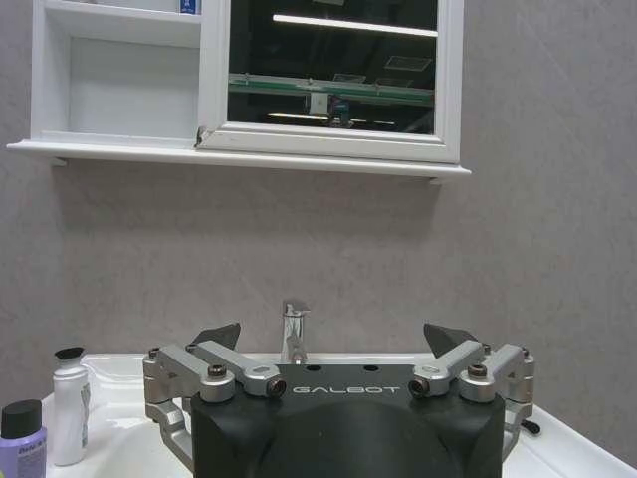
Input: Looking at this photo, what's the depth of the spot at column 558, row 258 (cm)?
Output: approx. 86.0cm
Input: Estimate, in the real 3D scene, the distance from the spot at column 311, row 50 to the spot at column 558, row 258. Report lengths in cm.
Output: approx. 69.5cm
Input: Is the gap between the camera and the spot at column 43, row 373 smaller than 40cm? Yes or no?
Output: no
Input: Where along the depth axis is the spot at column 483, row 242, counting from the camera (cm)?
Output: approx. 83.6cm
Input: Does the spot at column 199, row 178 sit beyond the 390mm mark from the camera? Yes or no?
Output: yes
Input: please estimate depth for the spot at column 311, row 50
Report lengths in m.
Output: approx. 0.705m
